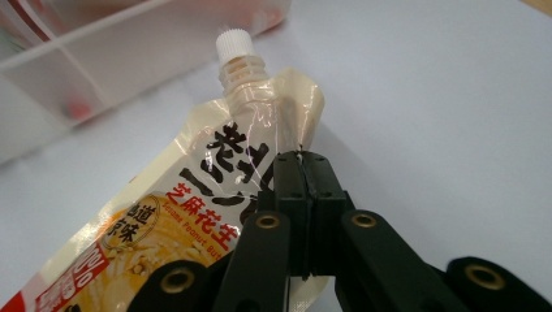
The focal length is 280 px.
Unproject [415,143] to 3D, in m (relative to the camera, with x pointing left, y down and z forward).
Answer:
(-0.075, -0.007, 0.151)

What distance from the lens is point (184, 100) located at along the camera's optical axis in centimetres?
16.3

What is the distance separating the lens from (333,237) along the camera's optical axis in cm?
7.6

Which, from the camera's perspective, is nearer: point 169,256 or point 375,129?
point 169,256

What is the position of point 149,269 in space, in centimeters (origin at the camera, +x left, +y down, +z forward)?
(3.5, 3.2, 7.8)

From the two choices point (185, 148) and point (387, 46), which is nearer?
point (185, 148)

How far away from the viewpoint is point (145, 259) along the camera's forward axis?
8.0 centimetres

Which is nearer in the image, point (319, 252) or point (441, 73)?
point (319, 252)

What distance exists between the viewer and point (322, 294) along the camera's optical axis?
0.093m

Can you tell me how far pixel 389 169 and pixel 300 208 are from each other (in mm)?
84

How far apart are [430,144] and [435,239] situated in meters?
0.051

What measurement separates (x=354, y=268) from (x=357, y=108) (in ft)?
0.381

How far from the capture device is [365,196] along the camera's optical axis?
136mm

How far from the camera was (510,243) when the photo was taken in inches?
4.94

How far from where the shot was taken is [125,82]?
14.7 centimetres

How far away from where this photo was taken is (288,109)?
0.403 ft

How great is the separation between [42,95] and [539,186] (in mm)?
237
